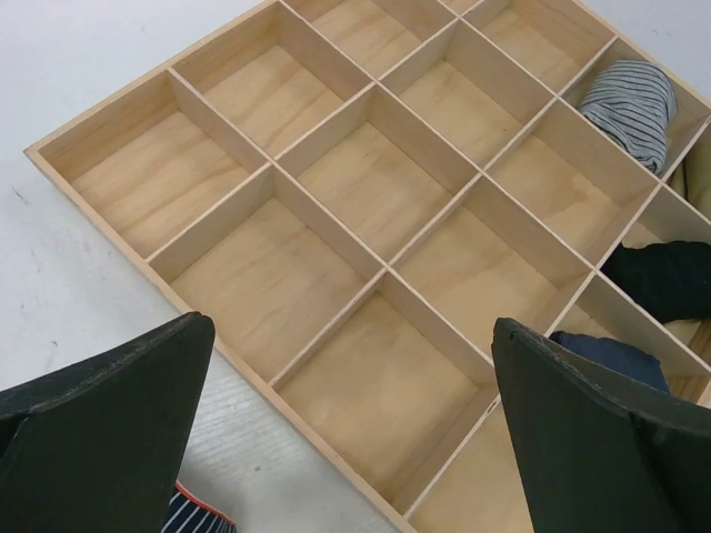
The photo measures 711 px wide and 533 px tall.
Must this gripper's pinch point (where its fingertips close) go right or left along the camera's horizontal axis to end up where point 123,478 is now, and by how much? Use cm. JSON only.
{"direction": "left", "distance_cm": 4.6}

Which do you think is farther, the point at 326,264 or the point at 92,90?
the point at 92,90

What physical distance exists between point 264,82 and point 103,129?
0.446 feet

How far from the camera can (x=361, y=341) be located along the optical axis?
0.349m

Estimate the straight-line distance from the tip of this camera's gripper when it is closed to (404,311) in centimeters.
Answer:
20.6

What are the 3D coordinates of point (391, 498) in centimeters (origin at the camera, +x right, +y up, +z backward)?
(2.4, -15.3, -31.4)

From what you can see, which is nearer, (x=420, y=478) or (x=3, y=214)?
(x=420, y=478)

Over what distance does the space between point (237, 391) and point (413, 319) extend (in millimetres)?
133

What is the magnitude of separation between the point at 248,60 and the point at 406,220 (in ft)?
0.635

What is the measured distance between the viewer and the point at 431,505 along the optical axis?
1.045 ft

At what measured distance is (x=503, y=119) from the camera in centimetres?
44.5

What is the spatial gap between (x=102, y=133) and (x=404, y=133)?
228 millimetres

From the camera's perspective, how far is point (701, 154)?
0.408 meters

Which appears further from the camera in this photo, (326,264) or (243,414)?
(326,264)

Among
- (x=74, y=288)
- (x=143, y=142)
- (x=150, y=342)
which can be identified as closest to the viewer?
(x=150, y=342)

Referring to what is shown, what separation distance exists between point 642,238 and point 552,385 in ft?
1.265

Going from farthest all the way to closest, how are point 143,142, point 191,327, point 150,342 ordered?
1. point 143,142
2. point 191,327
3. point 150,342

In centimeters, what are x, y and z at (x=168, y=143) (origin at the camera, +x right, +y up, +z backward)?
(-14.7, 9.6, -38.1)

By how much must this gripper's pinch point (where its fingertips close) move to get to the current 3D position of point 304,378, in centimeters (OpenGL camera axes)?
(-3.3, -5.9, -18.5)

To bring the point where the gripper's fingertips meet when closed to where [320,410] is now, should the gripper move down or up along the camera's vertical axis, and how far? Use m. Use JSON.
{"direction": "down", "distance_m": 0.080}

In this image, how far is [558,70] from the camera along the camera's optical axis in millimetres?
477

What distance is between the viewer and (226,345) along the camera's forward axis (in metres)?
0.304

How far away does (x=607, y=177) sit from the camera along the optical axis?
415 mm

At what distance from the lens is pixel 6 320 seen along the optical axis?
322 millimetres

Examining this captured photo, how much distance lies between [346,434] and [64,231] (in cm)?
24.7

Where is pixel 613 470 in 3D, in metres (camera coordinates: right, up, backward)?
(0.041, -0.032, -0.074)

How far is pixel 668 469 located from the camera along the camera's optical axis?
6.0 centimetres
